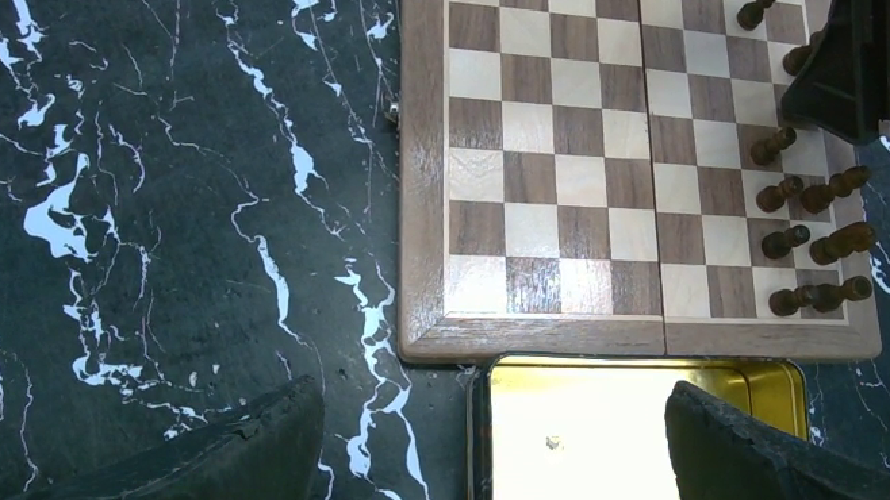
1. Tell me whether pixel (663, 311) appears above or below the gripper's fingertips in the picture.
above
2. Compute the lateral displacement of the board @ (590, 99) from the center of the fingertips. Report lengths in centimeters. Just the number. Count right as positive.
5.4
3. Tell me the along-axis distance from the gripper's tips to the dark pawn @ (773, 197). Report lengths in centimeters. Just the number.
19.4
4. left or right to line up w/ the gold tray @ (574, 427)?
right
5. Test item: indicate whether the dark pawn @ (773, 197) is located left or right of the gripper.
right
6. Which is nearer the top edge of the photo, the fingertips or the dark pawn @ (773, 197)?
the dark pawn @ (773, 197)
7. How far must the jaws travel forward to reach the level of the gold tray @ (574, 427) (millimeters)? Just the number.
80
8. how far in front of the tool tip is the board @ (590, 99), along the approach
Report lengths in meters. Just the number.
0.235
